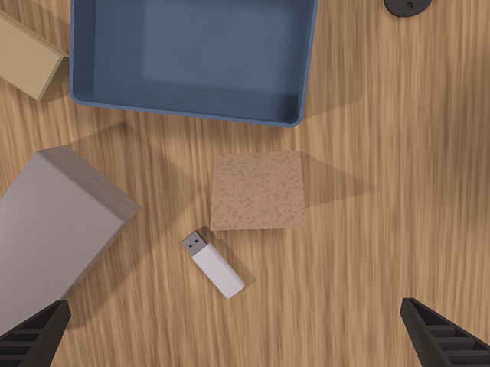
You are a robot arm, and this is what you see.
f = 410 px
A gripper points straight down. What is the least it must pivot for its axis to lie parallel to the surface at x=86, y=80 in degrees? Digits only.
0
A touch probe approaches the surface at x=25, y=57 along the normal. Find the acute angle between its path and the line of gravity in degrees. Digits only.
0
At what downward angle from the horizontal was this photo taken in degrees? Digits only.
78
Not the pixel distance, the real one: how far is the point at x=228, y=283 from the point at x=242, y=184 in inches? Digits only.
2.7
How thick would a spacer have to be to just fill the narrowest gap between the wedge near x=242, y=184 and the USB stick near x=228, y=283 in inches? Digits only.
0.7
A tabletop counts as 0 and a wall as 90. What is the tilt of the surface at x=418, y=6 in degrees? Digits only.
0
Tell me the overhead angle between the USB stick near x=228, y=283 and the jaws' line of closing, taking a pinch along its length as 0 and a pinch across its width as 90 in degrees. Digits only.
51
